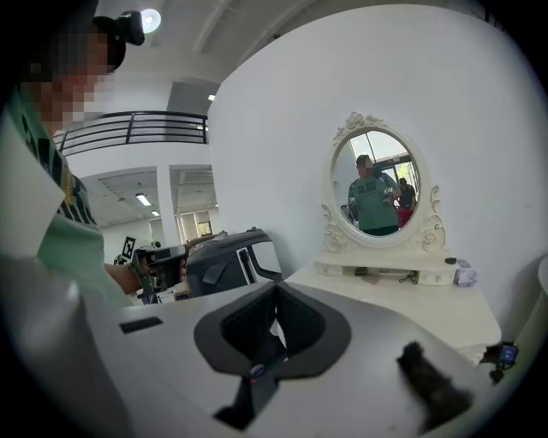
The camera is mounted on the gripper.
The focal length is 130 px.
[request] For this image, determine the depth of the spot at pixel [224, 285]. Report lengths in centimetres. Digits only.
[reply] 66.3
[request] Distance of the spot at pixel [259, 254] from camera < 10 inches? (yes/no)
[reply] No
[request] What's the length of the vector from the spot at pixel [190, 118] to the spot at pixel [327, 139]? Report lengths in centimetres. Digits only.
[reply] 334.6
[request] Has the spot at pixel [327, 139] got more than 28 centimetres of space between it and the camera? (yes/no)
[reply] Yes
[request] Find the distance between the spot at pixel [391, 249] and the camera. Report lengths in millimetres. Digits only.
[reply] 516
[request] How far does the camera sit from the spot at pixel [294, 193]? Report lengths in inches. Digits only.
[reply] 37.3
